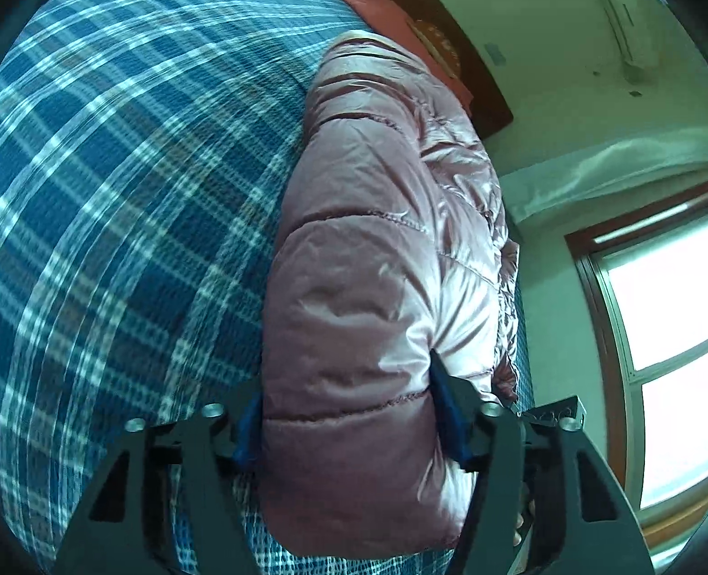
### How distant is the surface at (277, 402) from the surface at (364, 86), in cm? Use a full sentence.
Measured in 3D, the distance from the surface at (364, 86) to the surface at (277, 402) is 16.9 cm.

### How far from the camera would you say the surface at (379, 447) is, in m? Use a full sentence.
Relative to the camera, the surface at (379, 447) sits at a depth of 0.074 m.

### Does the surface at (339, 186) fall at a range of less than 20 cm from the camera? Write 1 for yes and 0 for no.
1

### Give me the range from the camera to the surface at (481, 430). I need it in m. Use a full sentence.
The camera sees the surface at (481, 430) at a depth of 0.071 m.

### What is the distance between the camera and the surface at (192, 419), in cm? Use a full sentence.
From the viewpoint of this photo, the surface at (192, 419) is 6.8 cm away.

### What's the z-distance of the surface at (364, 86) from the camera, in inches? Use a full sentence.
From the lens, the surface at (364, 86) is about 5.3 in away.

